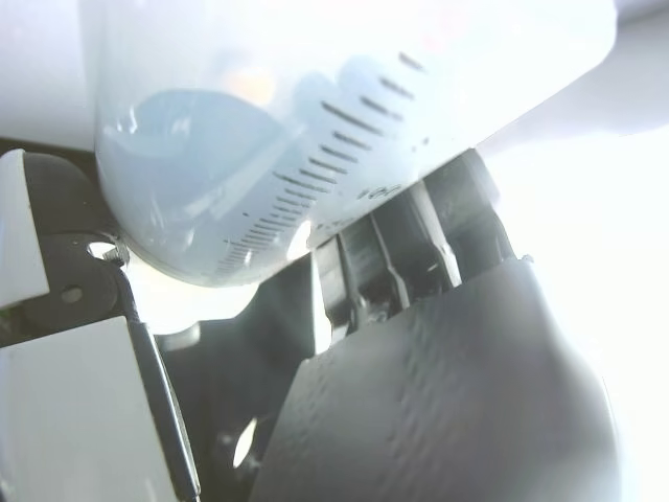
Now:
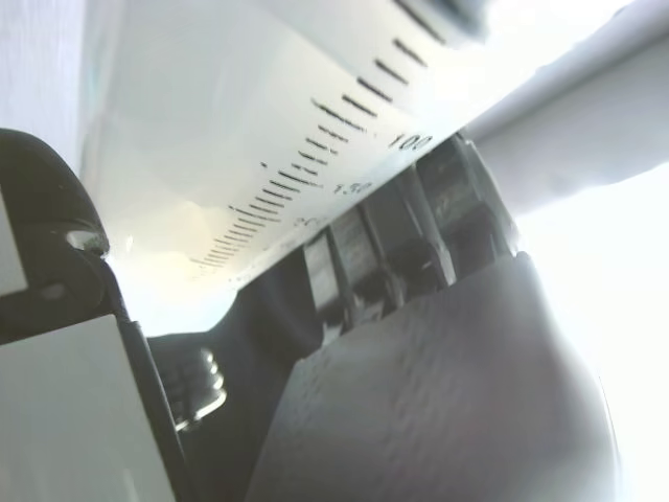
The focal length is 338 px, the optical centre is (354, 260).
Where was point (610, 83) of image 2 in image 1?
[652, 40]
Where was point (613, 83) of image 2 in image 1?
[654, 41]
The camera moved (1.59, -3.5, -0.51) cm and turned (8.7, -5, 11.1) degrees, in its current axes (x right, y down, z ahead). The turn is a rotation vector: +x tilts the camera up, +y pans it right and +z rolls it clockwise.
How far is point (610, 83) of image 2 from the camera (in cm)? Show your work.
Same point in image 1: (652, 40)
Lens distortion: too large to triangulate
Depth ≈ 27.5 cm
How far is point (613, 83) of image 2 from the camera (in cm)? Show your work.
Same point in image 1: (654, 41)
Lens distortion: too large to triangulate
Depth ≈ 27.5 cm
